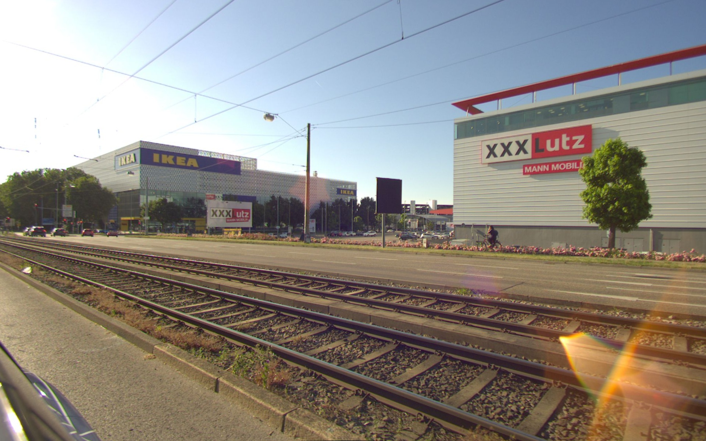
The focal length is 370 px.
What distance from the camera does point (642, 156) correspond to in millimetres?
21357

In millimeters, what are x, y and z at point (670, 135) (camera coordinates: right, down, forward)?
(46115, -11609, 52445)

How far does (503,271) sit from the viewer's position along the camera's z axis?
13.9m

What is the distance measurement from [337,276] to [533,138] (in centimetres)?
6406

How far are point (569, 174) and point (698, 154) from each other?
51.3 feet

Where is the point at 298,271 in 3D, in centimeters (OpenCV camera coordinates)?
(-174, 179, 1302)

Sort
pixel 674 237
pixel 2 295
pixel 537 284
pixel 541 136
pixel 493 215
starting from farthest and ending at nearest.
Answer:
1. pixel 493 215
2. pixel 541 136
3. pixel 674 237
4. pixel 537 284
5. pixel 2 295

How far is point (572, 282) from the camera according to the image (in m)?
11.2

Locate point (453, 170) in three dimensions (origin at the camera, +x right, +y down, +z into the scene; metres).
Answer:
(21.85, -9.71, 75.27)

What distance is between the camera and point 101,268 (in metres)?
14.2

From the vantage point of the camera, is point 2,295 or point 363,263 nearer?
point 2,295

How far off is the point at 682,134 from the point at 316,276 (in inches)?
2511

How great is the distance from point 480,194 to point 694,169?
3039cm

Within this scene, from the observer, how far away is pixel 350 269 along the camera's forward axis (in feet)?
46.4

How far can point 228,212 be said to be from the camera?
60803 mm

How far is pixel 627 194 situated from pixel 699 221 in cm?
4346

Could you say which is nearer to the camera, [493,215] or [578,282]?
[578,282]

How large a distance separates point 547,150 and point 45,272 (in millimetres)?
68530

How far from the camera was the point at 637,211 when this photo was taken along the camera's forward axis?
20.7m

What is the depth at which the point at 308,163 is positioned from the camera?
118 ft

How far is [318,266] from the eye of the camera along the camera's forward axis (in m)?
15.1

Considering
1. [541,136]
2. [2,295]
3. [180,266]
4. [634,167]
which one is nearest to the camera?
[2,295]

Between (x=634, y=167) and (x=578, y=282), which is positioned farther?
(x=634, y=167)
